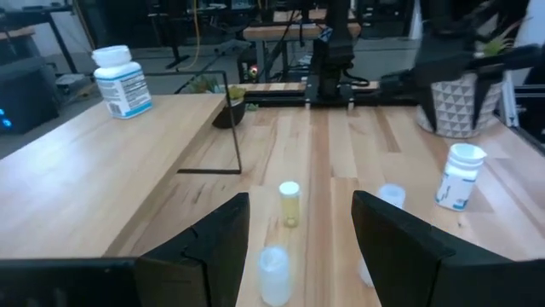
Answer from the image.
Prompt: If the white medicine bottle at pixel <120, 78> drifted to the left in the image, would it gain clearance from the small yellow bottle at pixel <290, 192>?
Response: yes

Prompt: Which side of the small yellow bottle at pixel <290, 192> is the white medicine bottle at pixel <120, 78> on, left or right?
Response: left

